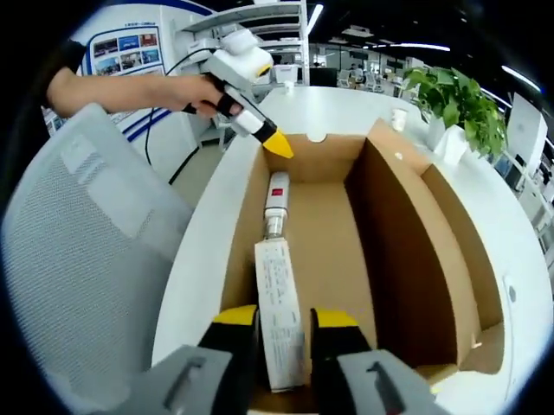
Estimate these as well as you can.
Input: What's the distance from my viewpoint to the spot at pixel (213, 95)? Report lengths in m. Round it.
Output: 0.18 metres.
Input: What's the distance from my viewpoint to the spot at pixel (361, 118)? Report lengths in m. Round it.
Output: 0.55 metres.
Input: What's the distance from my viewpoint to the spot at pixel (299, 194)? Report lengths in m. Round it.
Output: 0.28 metres.
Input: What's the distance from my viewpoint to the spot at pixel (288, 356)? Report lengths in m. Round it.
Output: 0.08 metres.
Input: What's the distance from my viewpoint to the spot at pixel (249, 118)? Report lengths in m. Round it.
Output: 0.19 metres.
